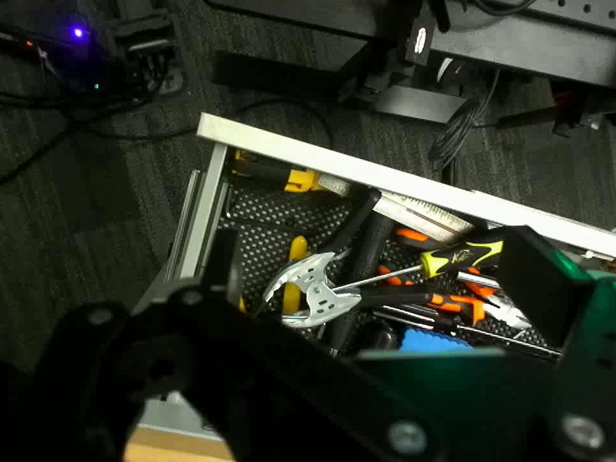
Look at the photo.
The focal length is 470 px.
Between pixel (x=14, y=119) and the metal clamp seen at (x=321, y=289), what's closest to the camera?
The metal clamp seen at (x=321, y=289).

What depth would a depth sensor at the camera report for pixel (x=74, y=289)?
~1.24 metres.

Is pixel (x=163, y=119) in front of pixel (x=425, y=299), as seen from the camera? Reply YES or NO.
NO.

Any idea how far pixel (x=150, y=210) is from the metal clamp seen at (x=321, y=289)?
~0.92 metres.

